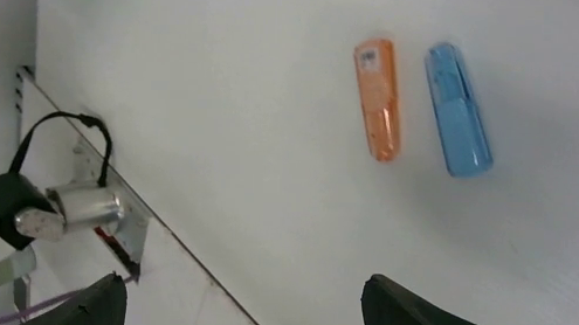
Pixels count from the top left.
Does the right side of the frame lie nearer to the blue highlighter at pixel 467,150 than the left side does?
yes
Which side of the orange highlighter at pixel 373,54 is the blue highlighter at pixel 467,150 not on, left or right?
left
